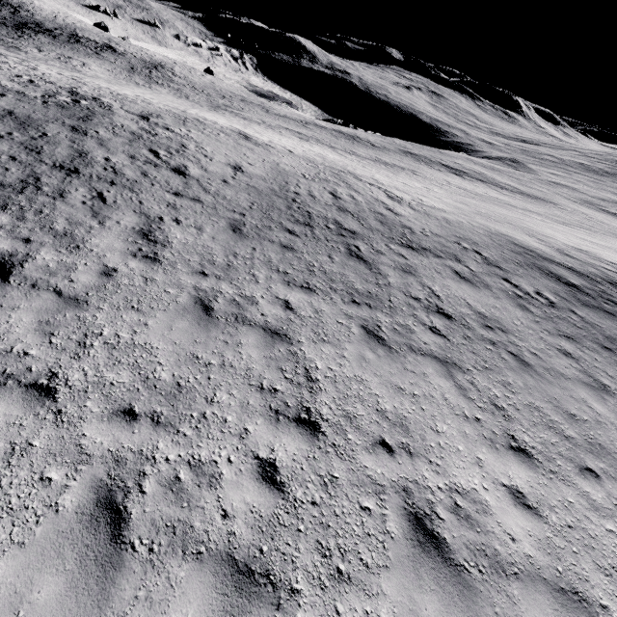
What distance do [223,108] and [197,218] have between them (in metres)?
40.9

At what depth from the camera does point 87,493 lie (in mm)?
3760

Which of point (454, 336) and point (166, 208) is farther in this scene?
point (166, 208)

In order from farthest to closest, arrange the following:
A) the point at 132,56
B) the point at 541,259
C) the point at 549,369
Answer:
the point at 132,56 → the point at 541,259 → the point at 549,369

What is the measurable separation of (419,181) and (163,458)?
32.6 meters

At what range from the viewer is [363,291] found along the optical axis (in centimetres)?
905

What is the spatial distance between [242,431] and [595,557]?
5530 millimetres

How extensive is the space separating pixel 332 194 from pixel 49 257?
11825 mm

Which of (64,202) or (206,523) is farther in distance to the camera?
(64,202)

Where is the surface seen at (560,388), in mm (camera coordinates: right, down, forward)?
(6180, 1973, 7562)

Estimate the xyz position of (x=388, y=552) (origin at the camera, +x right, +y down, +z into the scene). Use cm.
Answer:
(103, 315, 398)

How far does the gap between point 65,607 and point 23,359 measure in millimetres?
3639

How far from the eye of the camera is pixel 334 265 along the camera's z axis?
9820mm

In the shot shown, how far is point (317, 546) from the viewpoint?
3.86m

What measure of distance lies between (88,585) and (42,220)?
8.55m

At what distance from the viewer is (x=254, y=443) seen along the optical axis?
4742 millimetres

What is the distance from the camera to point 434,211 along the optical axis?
1762cm

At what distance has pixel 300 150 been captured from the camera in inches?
959

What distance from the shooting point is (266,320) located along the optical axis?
7.08 meters

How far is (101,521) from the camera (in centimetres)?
358

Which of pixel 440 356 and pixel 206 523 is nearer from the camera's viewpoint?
pixel 206 523

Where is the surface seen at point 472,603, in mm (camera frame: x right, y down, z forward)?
(1996, 3576, 3746)

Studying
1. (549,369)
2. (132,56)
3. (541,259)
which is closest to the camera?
(549,369)
